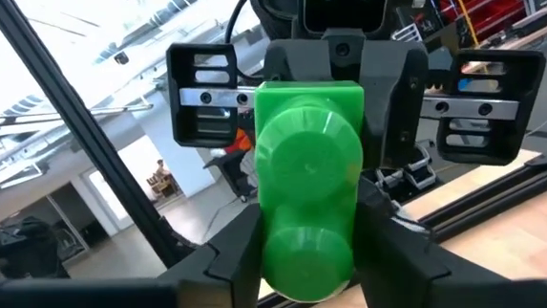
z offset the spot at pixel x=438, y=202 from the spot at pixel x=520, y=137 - 20 in
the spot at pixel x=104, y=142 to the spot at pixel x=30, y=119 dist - 166 in
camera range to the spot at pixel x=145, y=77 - 180 in
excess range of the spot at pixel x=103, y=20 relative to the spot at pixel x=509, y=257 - 122 in
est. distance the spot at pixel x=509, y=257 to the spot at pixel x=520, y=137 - 16 in
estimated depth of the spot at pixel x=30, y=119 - 149 in
